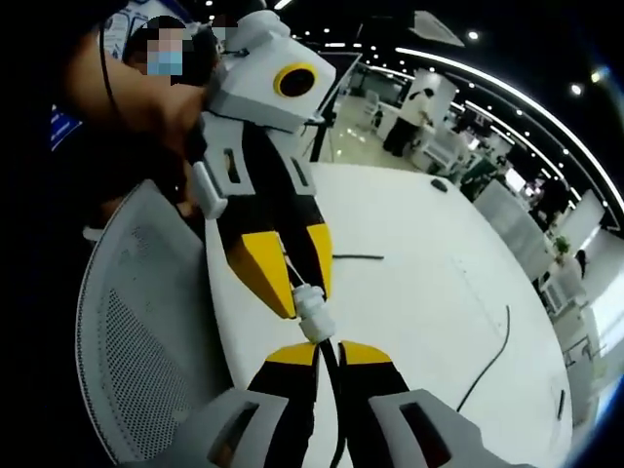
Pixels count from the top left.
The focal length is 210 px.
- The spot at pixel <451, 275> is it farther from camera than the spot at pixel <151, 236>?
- Yes.
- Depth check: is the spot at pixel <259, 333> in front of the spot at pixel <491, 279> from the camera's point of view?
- Yes.
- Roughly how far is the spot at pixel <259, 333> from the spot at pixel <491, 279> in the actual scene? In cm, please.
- 70.6 centimeters.
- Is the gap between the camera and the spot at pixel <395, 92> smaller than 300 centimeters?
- No.
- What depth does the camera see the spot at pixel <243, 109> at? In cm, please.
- 10.1 centimeters.
